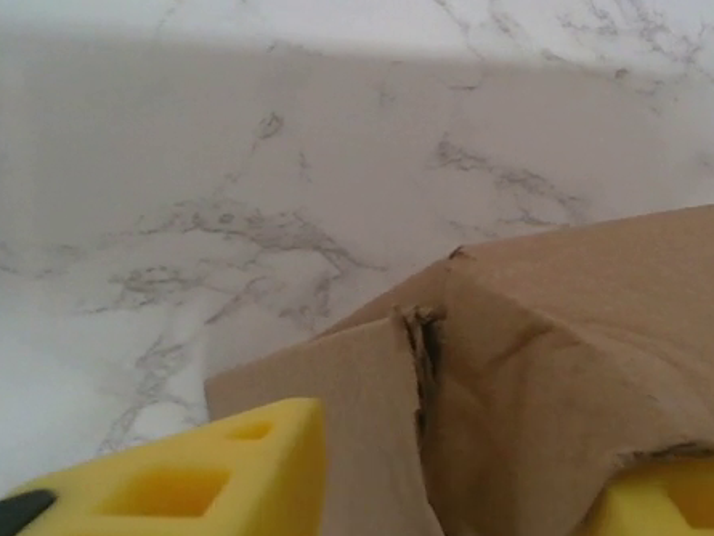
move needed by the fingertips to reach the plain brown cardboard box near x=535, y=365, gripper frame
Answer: 0.5 in to the right, 0.6 in up, 0.1 in back
